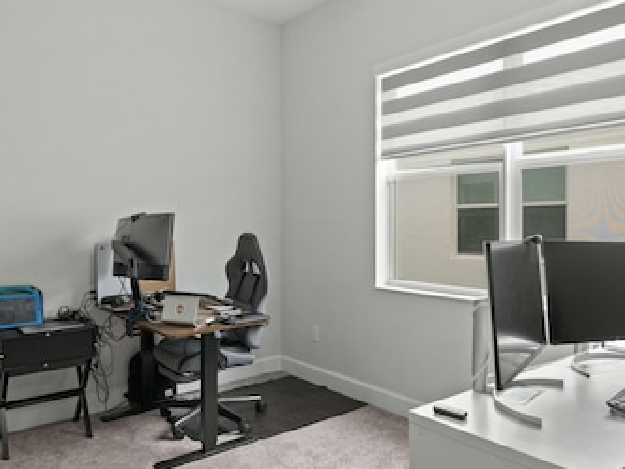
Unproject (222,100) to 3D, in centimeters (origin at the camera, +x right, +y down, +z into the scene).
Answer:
(-73, -109, 434)

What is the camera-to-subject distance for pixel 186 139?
4.15 meters

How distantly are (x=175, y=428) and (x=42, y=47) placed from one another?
2605 mm

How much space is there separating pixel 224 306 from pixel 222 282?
950 millimetres

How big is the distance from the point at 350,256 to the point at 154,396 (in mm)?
1750

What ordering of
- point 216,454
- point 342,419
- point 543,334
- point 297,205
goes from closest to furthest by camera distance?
1. point 543,334
2. point 216,454
3. point 342,419
4. point 297,205

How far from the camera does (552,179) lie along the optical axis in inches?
113

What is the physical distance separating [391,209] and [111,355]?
7.48 ft

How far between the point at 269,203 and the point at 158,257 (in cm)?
170

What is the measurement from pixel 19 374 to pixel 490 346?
266 centimetres

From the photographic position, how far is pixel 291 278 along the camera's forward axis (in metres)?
4.59

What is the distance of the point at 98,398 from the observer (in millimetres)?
3662

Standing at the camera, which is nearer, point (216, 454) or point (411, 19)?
point (216, 454)

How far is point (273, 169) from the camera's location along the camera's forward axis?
15.2ft

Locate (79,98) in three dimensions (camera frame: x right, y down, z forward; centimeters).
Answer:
(-158, -92, 364)

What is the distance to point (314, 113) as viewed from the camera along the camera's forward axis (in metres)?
4.34

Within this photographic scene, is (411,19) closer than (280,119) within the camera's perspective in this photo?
Yes

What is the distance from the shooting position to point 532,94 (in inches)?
113

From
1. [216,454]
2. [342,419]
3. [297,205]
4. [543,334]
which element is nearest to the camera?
[543,334]

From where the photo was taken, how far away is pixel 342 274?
4.07 meters

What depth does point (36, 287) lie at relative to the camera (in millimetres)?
3433

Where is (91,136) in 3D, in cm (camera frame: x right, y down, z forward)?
(-153, -68, 369)

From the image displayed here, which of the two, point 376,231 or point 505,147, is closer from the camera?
point 505,147
